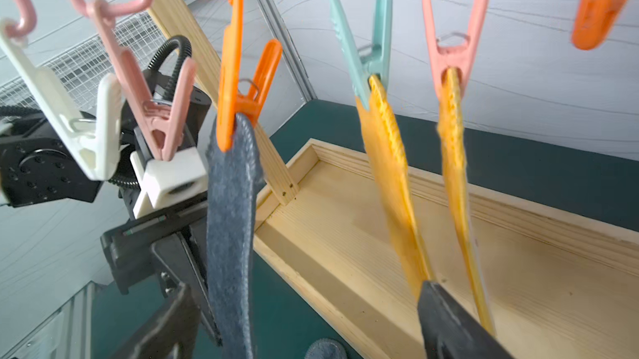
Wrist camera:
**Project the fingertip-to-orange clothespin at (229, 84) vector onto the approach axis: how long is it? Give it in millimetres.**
60

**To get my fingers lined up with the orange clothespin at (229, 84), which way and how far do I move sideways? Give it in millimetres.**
left 34

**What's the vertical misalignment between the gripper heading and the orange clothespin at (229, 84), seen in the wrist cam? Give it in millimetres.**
up 53

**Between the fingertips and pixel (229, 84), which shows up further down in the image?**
the fingertips

